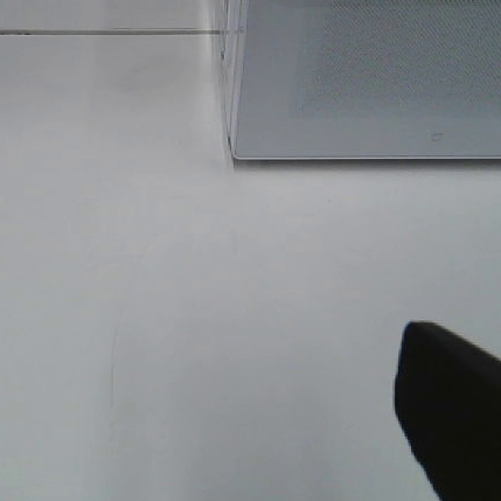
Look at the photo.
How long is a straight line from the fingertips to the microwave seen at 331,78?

Approximately 400 millimeters.

